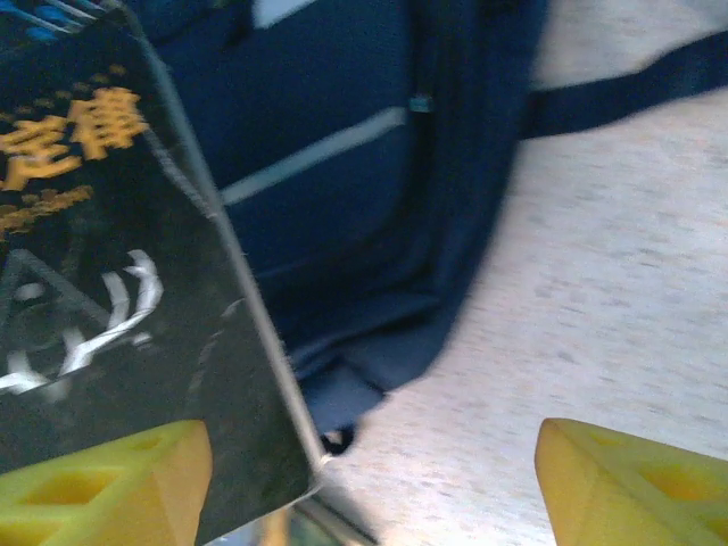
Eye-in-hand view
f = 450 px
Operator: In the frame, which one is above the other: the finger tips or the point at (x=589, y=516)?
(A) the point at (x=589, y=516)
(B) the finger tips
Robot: (B)
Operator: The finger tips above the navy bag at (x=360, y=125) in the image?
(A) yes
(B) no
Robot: (B)
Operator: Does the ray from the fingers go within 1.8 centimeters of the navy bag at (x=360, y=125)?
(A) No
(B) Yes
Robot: (A)
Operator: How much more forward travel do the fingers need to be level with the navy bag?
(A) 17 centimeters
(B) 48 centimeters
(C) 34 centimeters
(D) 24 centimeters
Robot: (A)
